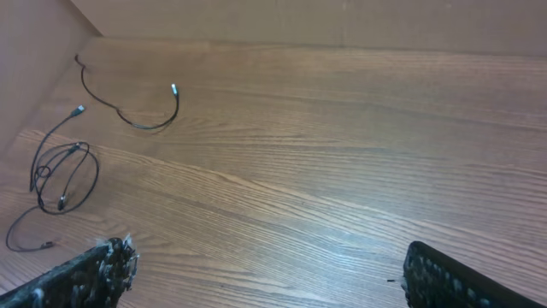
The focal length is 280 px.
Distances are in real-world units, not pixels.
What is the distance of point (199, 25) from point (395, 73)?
526 millimetres

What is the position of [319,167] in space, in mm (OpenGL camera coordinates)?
(94, -29, -543)

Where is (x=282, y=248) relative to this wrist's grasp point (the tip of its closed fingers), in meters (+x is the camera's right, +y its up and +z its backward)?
(0.020, -0.135, -0.396)

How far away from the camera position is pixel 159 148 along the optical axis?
66.2 centimetres

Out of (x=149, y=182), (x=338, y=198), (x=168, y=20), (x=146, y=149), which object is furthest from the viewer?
(x=168, y=20)

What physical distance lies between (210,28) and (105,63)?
15.12 inches

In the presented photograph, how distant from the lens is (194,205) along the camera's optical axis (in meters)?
0.570

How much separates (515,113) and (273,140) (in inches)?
17.82

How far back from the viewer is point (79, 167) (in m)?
0.698

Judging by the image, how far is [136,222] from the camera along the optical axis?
0.584 meters

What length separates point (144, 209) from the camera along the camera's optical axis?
0.594 meters

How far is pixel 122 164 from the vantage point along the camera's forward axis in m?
0.667

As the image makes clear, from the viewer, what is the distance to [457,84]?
55.2 centimetres

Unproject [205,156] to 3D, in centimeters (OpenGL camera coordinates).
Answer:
(-14.6, -1.0, -61.8)

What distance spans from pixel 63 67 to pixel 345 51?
0.902 meters

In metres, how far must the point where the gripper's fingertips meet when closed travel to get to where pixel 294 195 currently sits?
0.439

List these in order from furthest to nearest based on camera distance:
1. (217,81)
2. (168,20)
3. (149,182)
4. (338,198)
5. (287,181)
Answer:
1. (168,20)
2. (217,81)
3. (149,182)
4. (287,181)
5. (338,198)

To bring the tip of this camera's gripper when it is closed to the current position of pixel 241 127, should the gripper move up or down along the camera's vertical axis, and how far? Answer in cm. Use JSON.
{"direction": "up", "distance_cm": 9.1}

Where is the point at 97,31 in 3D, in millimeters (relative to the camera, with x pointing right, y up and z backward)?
(-598, 418, -948)

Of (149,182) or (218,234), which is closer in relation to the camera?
(218,234)

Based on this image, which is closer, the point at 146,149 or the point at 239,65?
the point at 146,149

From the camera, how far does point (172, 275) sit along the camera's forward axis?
0.515 meters

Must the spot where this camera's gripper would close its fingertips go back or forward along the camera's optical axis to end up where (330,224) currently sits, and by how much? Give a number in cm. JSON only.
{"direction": "forward", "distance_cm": 39.4}

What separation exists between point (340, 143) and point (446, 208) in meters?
0.213

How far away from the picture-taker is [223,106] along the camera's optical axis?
67.3cm

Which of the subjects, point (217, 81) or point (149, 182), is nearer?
point (149, 182)

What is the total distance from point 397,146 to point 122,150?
63.1 cm
